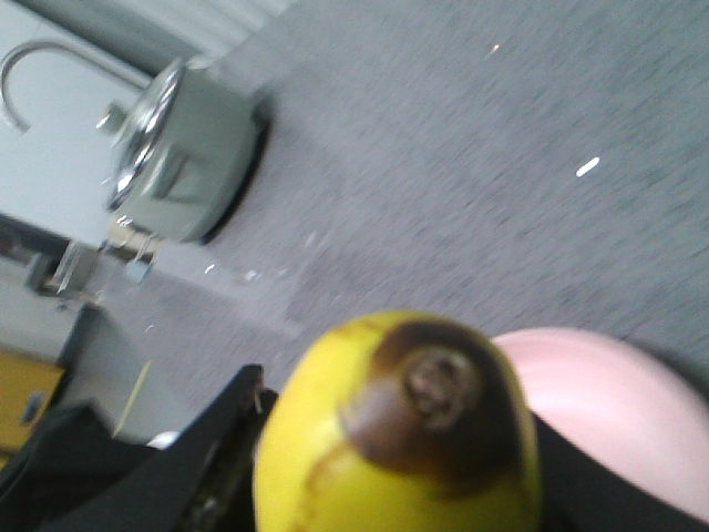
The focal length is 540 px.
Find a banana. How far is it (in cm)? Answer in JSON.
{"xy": [400, 427], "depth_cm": 6.0}
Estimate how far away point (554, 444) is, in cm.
7.6
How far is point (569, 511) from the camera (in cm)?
6.3
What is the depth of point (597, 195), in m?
0.298
